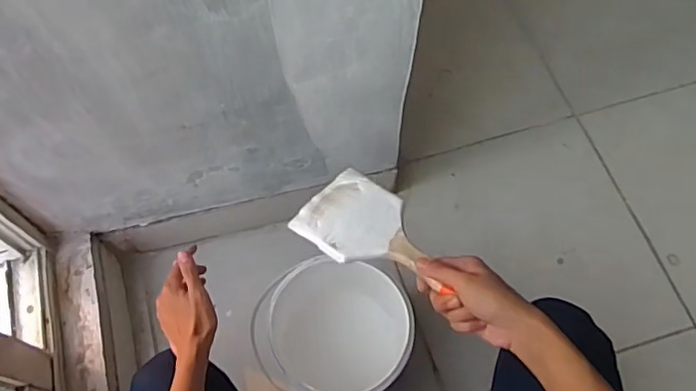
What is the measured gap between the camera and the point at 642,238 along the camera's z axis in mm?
954

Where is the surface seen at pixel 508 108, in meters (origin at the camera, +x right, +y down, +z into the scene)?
(0.291, -0.158, 1.070)

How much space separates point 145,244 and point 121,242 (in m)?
0.038

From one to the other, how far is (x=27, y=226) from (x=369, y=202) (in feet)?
1.530

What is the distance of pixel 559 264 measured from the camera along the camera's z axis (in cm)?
94.3

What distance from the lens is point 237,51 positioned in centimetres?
59.0

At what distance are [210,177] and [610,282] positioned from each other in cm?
63.9

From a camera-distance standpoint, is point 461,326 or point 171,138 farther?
point 171,138

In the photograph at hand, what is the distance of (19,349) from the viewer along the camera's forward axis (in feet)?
2.157

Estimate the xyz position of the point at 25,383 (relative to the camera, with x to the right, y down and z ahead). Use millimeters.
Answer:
(-371, 216, 653)

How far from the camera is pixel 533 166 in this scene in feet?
3.322

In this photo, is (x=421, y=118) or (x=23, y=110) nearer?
(x=23, y=110)

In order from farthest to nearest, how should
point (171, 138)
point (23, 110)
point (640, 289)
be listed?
1. point (640, 289)
2. point (171, 138)
3. point (23, 110)

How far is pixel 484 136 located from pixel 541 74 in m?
0.163

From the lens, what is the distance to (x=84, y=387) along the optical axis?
732mm

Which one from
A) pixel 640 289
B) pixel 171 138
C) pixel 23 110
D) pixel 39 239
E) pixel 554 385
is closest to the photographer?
pixel 554 385

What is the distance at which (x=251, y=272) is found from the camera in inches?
37.47

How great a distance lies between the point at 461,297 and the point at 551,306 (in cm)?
22.8

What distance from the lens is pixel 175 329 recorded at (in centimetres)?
64.3

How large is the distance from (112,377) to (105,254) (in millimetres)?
193

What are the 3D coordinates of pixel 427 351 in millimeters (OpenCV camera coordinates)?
(118, 235, 876)

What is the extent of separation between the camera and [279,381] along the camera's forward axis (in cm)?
68.6

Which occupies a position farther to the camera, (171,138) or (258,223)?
(258,223)
